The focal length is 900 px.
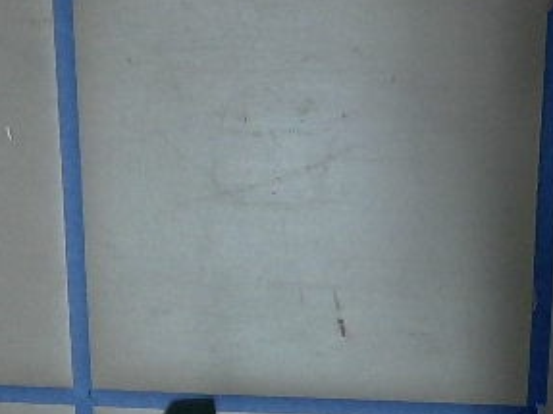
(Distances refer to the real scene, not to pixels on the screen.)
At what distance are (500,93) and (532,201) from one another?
0.187 feet

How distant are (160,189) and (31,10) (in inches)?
4.20

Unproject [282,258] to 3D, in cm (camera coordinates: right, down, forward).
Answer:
(0.3, 2.6, 46.7)

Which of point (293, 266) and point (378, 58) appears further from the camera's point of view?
point (293, 266)

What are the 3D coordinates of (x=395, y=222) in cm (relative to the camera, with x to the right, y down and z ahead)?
(6.0, 0.8, 45.1)

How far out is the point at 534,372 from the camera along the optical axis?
461 millimetres

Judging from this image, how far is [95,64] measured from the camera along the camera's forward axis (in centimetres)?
45.4

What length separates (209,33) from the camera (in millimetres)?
440

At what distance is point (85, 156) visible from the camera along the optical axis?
1.539ft

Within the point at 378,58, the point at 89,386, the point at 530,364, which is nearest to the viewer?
the point at 378,58

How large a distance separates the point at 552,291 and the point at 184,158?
7.74 inches

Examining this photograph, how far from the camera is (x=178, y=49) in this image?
445 mm

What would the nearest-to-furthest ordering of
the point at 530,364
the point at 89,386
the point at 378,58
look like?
the point at 378,58
the point at 530,364
the point at 89,386

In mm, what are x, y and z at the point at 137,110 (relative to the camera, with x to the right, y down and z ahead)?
(-68, -48, 458)

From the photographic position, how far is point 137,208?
47.3 centimetres

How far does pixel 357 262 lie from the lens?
0.461 m

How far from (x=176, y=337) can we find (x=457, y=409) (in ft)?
0.497

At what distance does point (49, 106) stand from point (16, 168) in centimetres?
3.7

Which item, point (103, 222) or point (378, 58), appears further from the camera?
point (103, 222)

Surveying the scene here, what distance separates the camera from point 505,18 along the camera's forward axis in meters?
0.412

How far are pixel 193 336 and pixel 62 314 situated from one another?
6.9cm

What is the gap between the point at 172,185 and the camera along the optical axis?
1.529 feet

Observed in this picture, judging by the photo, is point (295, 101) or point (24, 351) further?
point (24, 351)
